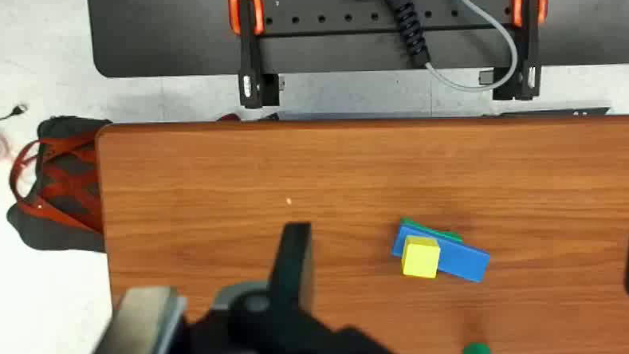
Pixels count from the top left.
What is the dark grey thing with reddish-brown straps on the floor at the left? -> a bag
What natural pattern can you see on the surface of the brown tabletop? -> woodgrain
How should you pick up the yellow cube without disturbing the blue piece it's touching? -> grip its sides and lift straight up
Along the viewing direction, how far away is point (559,77) (inches)? -> The picture puts point (559,77) at a depth of 49.8 inches.
What's the depth of the black workbench at pixel (167,33) in this frame (inches)? -> The scene depth at the black workbench at pixel (167,33) is 23.3 inches.
